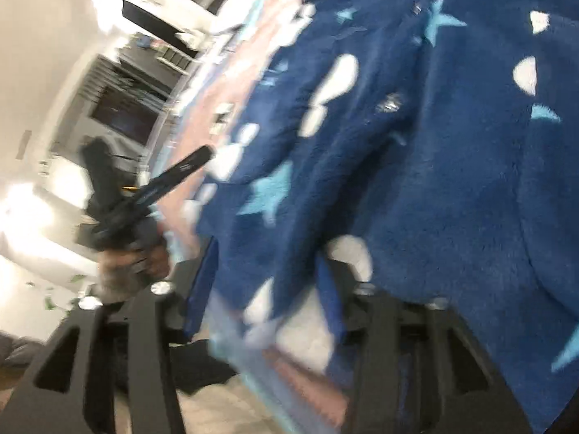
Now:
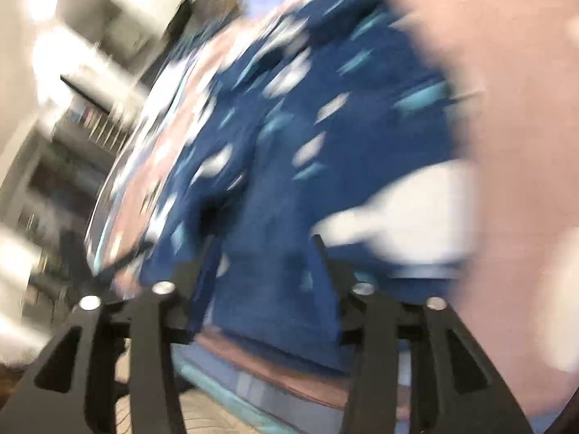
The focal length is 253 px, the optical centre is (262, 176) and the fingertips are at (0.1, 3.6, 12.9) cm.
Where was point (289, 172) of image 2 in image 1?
[495, 109]
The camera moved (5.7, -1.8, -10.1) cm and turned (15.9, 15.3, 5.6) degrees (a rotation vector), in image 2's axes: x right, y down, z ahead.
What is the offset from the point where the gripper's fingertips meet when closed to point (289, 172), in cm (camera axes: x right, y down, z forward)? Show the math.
Match in image 1: (495, 109)
Lens distortion: too large to triangulate
Estimated depth ≈ 20.3 cm
Right of the camera = (x - centre x) × depth / focal length = (289 - 262) × 20.3 / 253 = 2.2 cm
Down from the camera = (y - centre y) × depth / focal length = (172 - 176) × 20.3 / 253 = -0.3 cm
From the fingertips = (right, down, depth) - fingertips = (2.2, -0.3, 20.3) - (0.1, 3.6, 12.9) = (2.1, -3.9, 7.4) cm
Between the fingers? no
